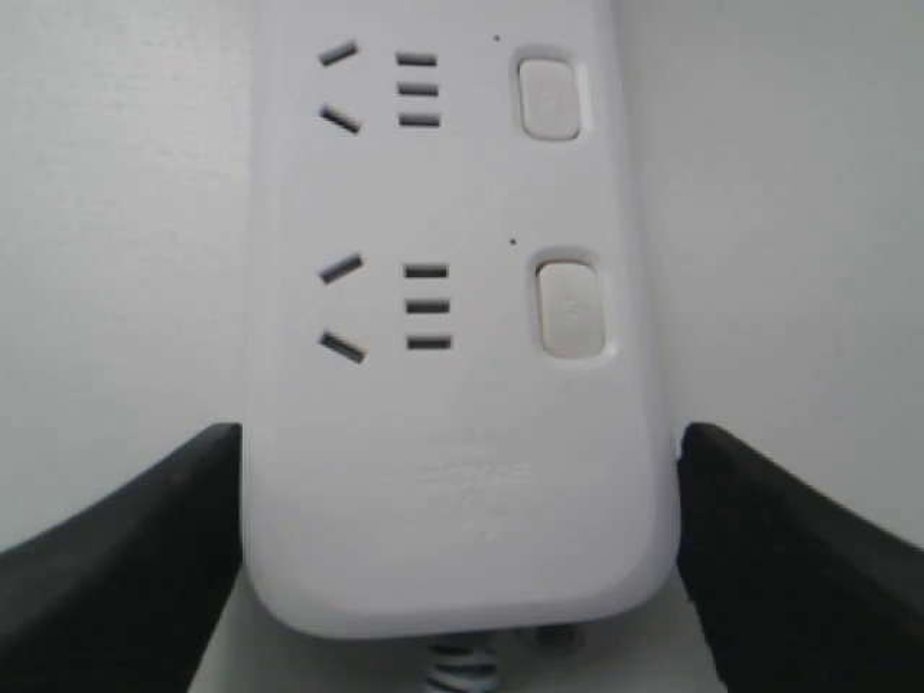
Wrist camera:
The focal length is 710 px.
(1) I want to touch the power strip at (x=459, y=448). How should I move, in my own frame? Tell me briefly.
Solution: Approximately 0.1 inches left, 0.5 inches up and 0.1 inches back.
